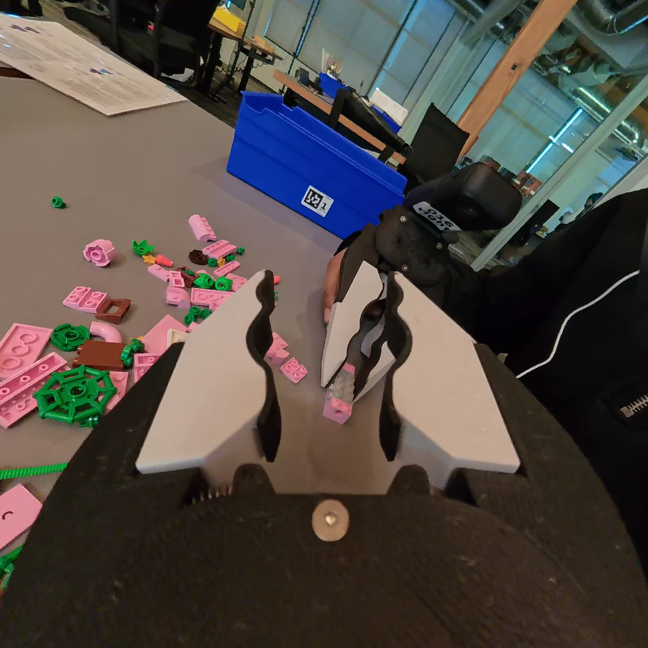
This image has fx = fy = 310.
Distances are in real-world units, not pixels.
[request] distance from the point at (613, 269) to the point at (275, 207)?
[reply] 39.1cm
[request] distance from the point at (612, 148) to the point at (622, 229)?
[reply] 521.1cm
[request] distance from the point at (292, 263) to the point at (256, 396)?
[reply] 29.0cm
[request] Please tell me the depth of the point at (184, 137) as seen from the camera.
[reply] 45.6cm
